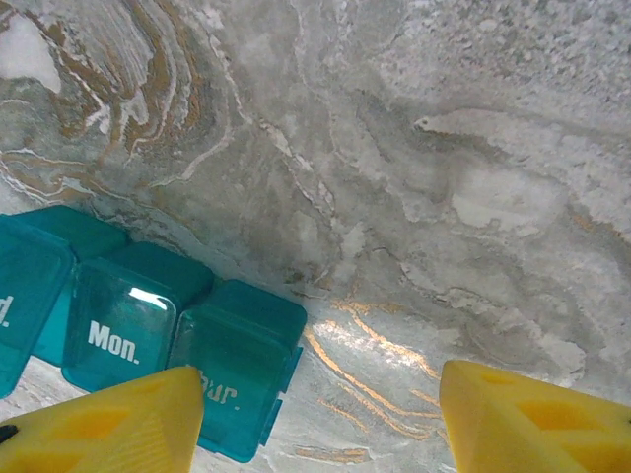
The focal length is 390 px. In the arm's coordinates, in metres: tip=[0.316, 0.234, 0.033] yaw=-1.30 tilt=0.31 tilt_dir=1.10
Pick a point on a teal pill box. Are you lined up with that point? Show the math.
Teal pill box: pixel (240, 337)
Going straight down, the gripper lands at: (335, 345)
Offset right in the picture ≈ -0.018 m
Offset up in the picture ≈ 0.012 m
Picture right, in the arm's axes = (cos(yaw), sin(yaw)) = (cos(-1.30), sin(-1.30)) = (0.267, -0.964)
Picture up, in the arm's axes = (-sin(yaw), cos(yaw)) = (0.964, 0.267)
Move = offset right × picture right + offset up × picture up = -0.018 × (0.267, -0.964) + 0.012 × (0.964, 0.267) = (0.007, 0.021) m
Goal = tip + move = (0.316, 0.234) + (0.007, 0.021) = (0.323, 0.255) m
Length of the move = √(0.007² + 0.021²) = 0.022 m
Lined up (within 0.02 m)? 0.022 ≥ 0.02, so no
